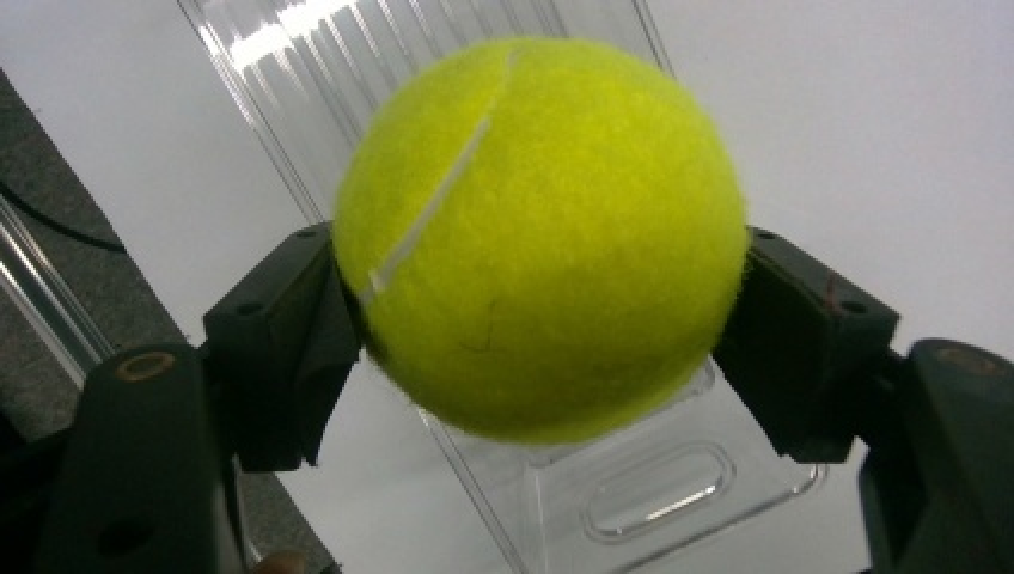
In this picture, how far from the camera is the tennis ball at (539,218)? Round it. Tell me briefly. The distance from the camera to the tennis ball at (539,218) is 0.06 metres.
Estimate the tennis ball at (539,218)'s real width, not how big it looks in the image. Round it. Tell me briefly. The breadth of the tennis ball at (539,218) is about 0.06 metres.
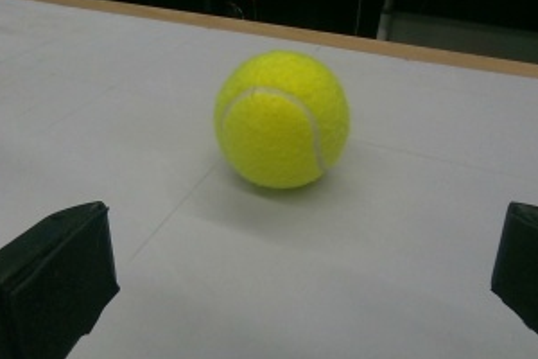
In this picture, how far from the camera is the tennis ball at (282,113)? Round it. Tell me briefly. The distance from the camera to the tennis ball at (282,113) is 0.17 metres.
